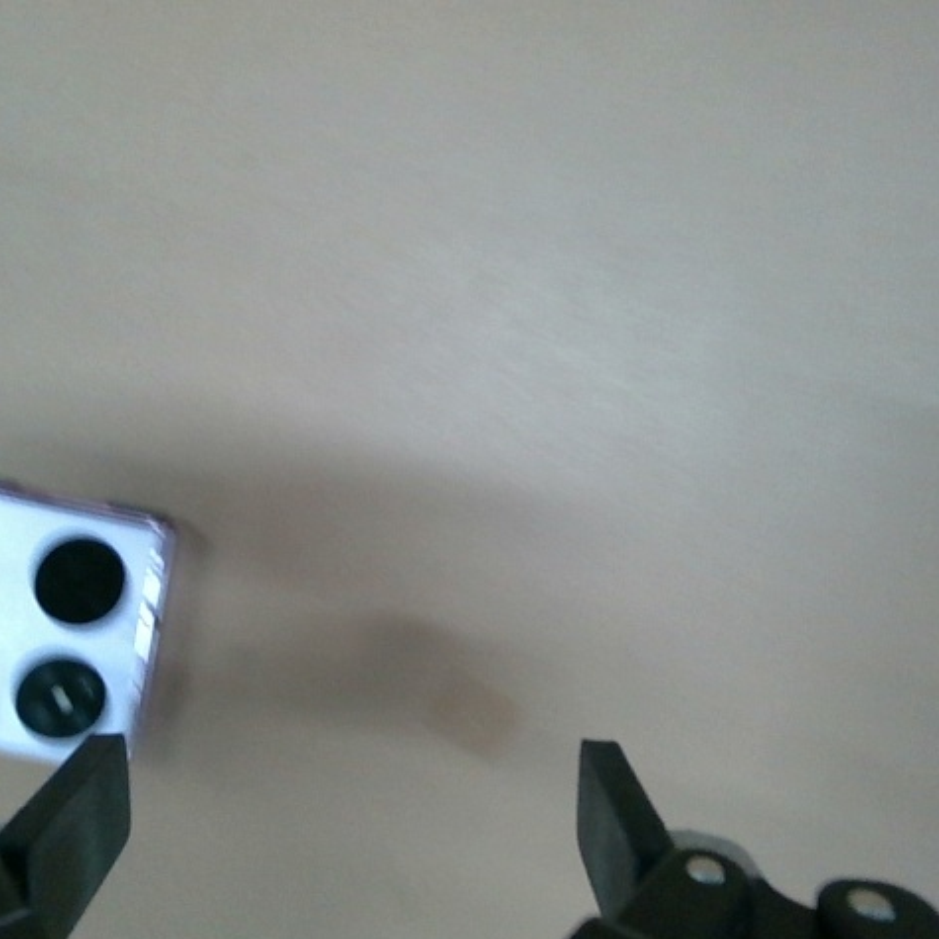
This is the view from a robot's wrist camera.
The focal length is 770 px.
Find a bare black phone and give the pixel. There isn't a bare black phone in this view.
Any phone in view? yes
